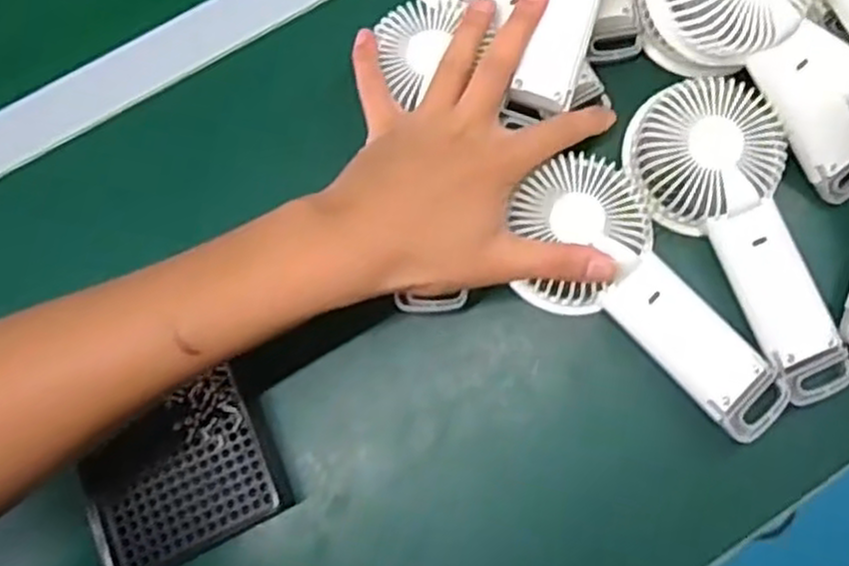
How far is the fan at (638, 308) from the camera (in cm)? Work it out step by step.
Edges: (536, 169), (743, 444)
Physical span ~ 18.4 cm
Span in the image = sqrt((743 - 536)**2 + (444 - 169)**2) = 344 px
Focal length ~ 760 px
Distance from the camera = focal length * physical span / span in the image = 760 * 18.4 / 344 = 40.7 cm
